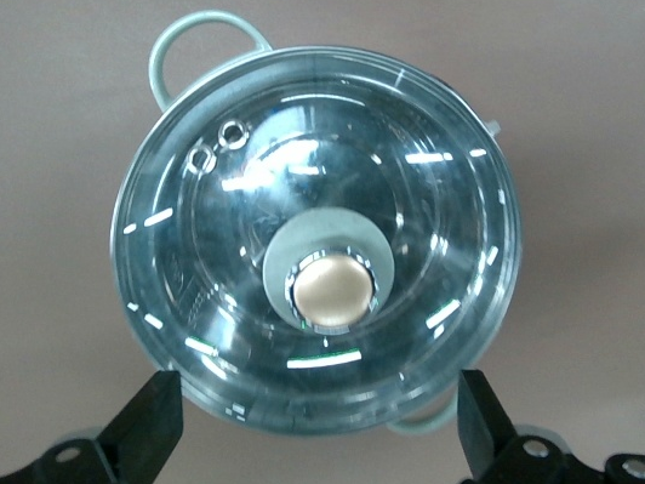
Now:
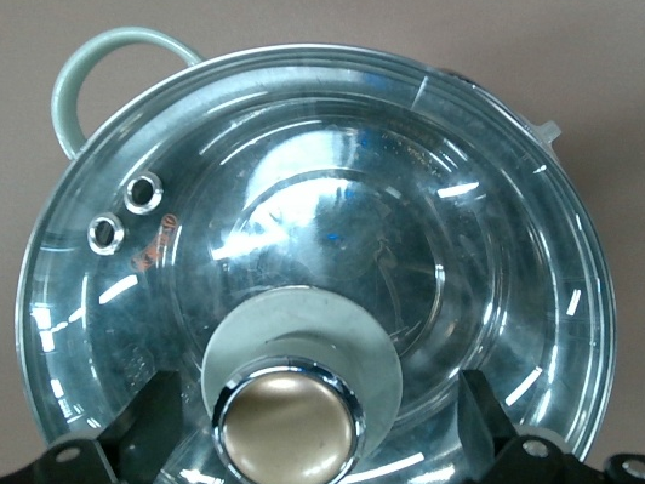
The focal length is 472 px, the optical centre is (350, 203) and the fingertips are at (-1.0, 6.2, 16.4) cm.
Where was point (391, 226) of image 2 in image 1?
[368, 179]
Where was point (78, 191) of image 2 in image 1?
[173, 129]
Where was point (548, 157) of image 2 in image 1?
[492, 141]
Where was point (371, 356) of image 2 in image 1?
[377, 254]
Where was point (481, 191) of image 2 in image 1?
[438, 161]
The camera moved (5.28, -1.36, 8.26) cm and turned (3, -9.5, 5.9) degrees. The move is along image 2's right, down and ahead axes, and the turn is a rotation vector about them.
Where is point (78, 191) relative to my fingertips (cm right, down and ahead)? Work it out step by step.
Same point in image 1: (173, 129)
Lens distortion: small
With the camera's turn undone = (173, 129) rotated by (-3, 9.5, -5.9) degrees = (253, 171)
Shift in x = 253 - 78 = 175 px
Pixels from centre = 253 - 350 = -97 px
Depth = (focal length * move right - pixels from centre * move ahead) / shift = (472 * 5.28 - (-97) * 8.26) / 175 = (2492.16 - (-801.22)) / 175 = 3293.38 / 175 = 18.8 cm
Right of the camera ~ -11.0 cm
Down from the camera ~ -0.5 cm
Offset = (right, down, depth) - fingertips = (-11.0, -0.5, 18.8) - (-1.0, 6.2, 16.4) = (-10.0, -6.7, 2.4) cm
Between the fingers? no
